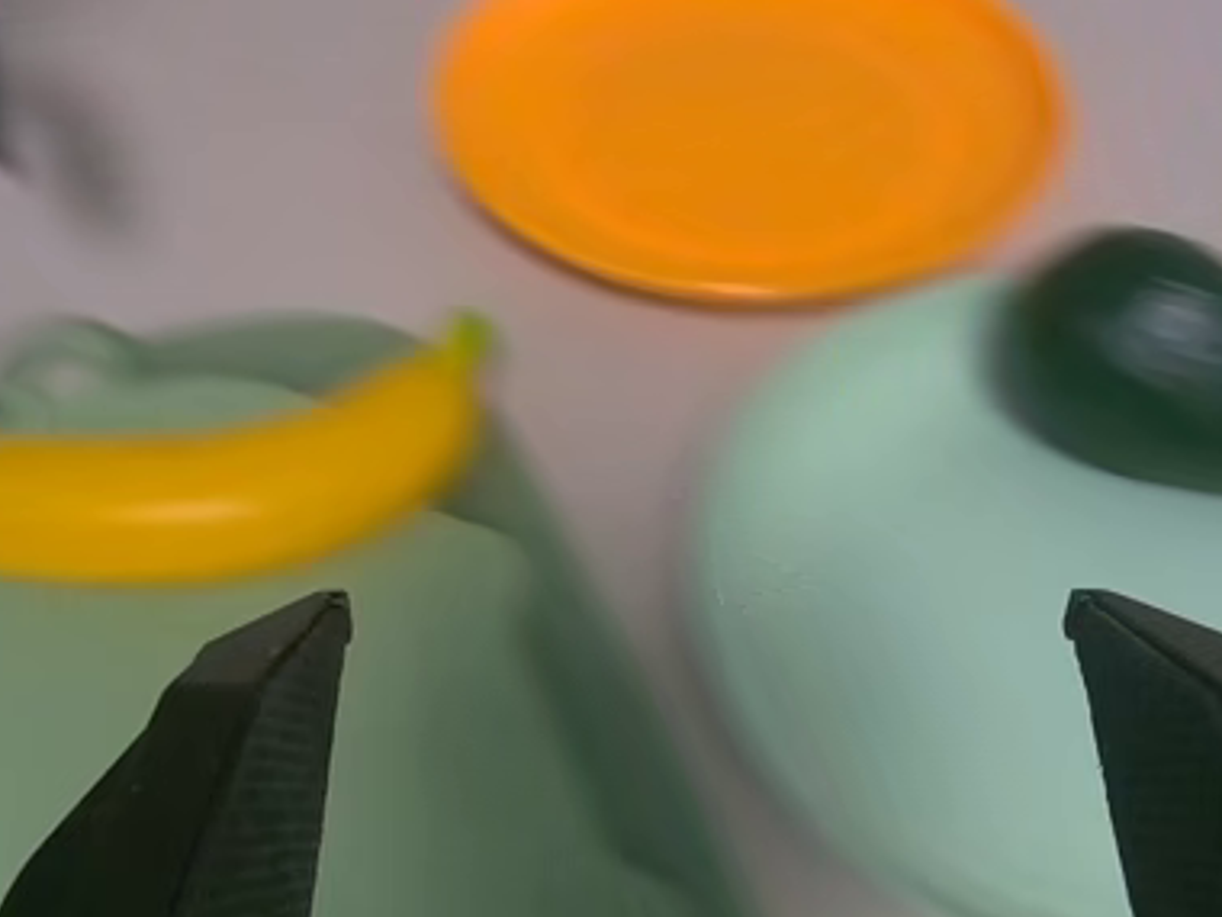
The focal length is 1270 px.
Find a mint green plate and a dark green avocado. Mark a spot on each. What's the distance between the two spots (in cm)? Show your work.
Mint green plate: at (895, 545), depth ≈ 30.5 cm
Dark green avocado: at (1146, 355), depth ≈ 29.7 cm
Gap in the image plane ≈ 7.3 cm
Depth gap = 30.5 - 29.7 = 0.8 cm
Straight-line distance = sqrt(gap in the image plane^2 + depth gap^2) = sqrt(7.3^2 + 0.8^2) = 7.3 cm
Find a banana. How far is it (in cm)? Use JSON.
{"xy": [258, 497], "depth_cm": 29.3}
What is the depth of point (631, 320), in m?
0.352
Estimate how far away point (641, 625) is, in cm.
29.4
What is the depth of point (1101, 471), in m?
0.317
